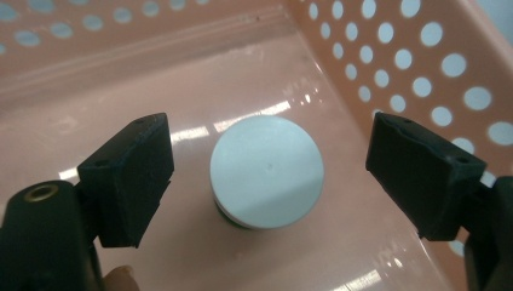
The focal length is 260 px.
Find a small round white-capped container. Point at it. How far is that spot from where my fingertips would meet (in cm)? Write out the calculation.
Where the fingertips would meet: pixel (268, 134), depth ≈ 10.8 cm
Small round white-capped container: pixel (266, 173), depth ≈ 9.0 cm
Forward = object depth − fingertip depth = 9.0 − 10.8 = -1.8 cm
Right of the fingertips ≈ -0.1 cm
Down from the fingertips ≈ 1.4 cm
Total distance = √(forward² + right² + down²) = √((-1.8)² + (-0.1)² + 1.4²) = 2.3 cm
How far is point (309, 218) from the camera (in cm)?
14.2
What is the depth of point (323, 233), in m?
0.141
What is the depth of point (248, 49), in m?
0.167
